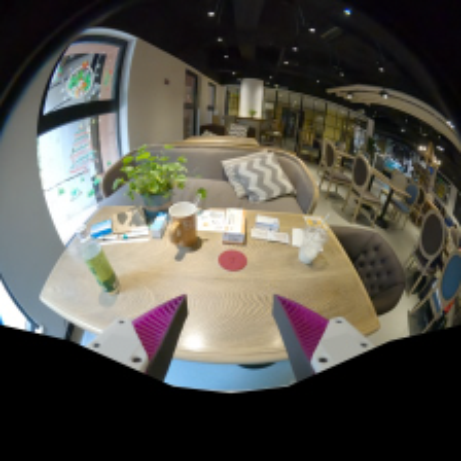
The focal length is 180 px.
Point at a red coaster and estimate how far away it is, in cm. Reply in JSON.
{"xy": [233, 260], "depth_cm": 56.4}
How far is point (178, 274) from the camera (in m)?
0.498
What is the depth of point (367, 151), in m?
4.412
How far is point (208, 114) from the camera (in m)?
4.725
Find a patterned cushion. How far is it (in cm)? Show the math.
Position in the image: (258, 175)
Edge pixels: (230, 184), (282, 171)
Span in pixels = √((282 - 230)² + (184 - 171)²) = 54 px
Real span ≈ 44.9 cm
Depth = focal length · real span / span in pixels = 180 · 44.9 / 54 = 149.7 cm
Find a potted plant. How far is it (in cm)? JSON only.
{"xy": [153, 178], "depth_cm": 60.1}
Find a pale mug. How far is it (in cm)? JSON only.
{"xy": [184, 221], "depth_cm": 52.5}
